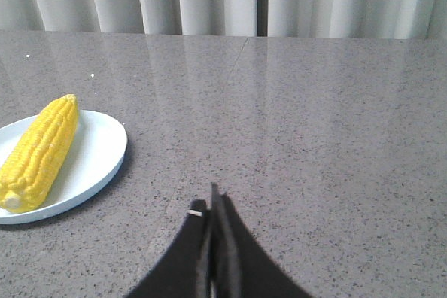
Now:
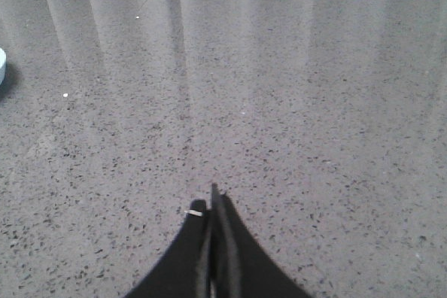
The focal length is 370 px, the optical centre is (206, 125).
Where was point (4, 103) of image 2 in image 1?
[126, 182]
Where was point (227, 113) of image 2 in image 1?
[314, 225]
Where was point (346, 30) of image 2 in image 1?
[436, 123]
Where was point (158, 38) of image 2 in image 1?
[249, 112]
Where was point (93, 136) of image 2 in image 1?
hidden
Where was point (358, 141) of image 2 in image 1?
[436, 284]
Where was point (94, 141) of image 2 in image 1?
hidden
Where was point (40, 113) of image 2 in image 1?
[155, 199]
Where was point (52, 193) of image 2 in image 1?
out of view
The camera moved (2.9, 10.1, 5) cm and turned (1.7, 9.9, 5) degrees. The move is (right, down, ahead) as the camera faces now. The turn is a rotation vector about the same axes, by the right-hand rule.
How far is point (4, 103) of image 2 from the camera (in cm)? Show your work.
Match in image 1: (126, 182)
Lens distortion: small
Without the rotation = (126, 182) rotated by (-1.7, -9.9, -5) degrees = (61, 207)
Disparity in y = 207 - 103 = 104 px
Pixels from centre = 207 - 125 = 82 px
Depth = (focal length · move down - pixels from centre · move ahead) / disparity = (370 · 10.1 - 82 · 5) / 104 = (3737 - 410) / 104 = 3327 / 104 = 32.0 cm
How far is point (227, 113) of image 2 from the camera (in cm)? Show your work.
Match in image 1: (314, 225)
Lens distortion: small
Without the rotation = (314, 225) rotated by (-1.7, -9.9, -5) degrees = (256, 226)
Disparity in y = 226 - 113 = 113 px
Pixels from centre = 226 - 125 = 101 px
Depth = (focal length · move down - pixels from centre · move ahead) / disparity = (370 · 10.1 - 101 · 5) / 113 = (3737 - 505) / 113 = 3232 / 113 = 28.6 cm
